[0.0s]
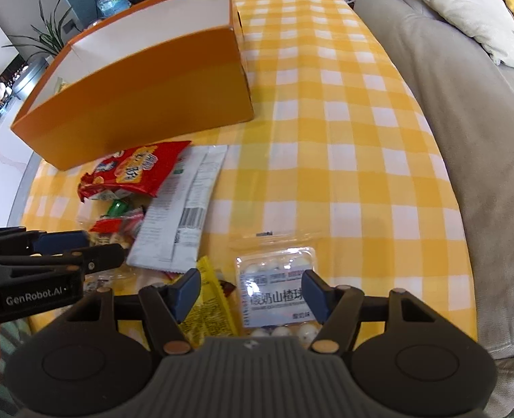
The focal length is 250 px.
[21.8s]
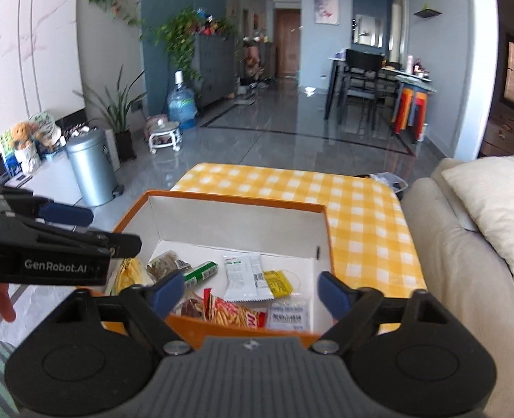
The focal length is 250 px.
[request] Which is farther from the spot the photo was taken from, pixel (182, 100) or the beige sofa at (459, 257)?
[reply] pixel (182, 100)
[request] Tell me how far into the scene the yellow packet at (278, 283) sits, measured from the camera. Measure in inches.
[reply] 14.0 inches
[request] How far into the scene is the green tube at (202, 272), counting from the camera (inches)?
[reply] 14.5 inches
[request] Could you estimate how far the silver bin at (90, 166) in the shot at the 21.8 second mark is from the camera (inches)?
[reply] 44.5 inches
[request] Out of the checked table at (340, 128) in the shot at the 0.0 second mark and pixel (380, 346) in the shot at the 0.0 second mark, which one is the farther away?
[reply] the checked table at (340, 128) in the shot at the 0.0 second mark
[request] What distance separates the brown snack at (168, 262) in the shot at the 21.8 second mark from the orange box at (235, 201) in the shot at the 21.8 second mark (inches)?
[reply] 5.6 inches
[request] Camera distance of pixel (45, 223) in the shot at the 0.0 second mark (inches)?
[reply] 10.0 inches
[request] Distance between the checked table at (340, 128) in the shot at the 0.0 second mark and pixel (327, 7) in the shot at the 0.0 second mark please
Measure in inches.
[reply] 13.8 inches
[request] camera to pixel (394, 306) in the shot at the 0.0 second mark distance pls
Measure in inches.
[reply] 2.9 inches
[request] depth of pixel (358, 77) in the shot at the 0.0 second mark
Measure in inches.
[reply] 10.7 inches
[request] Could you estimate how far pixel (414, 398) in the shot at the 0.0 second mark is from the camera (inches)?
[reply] 1.3 inches
